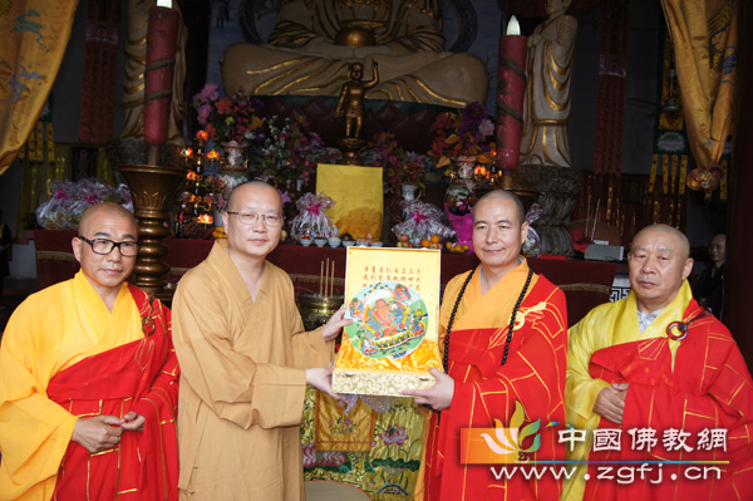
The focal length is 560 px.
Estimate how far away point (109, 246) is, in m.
1.56
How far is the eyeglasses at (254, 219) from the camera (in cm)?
166.0
